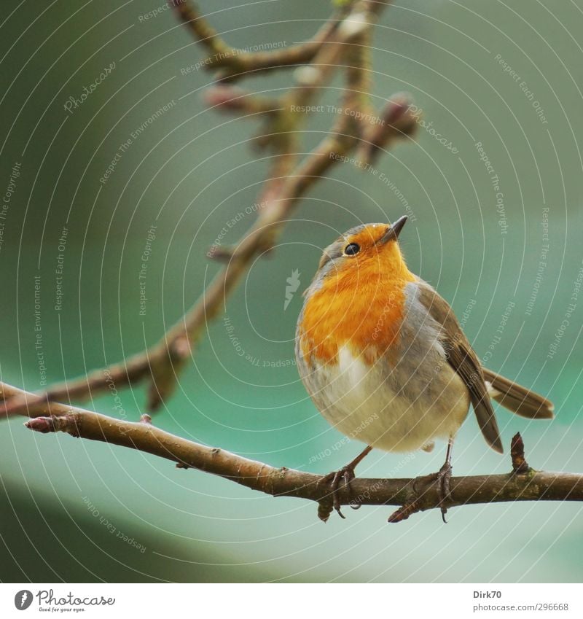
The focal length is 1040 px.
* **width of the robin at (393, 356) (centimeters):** 5.8
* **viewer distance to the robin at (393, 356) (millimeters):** 361
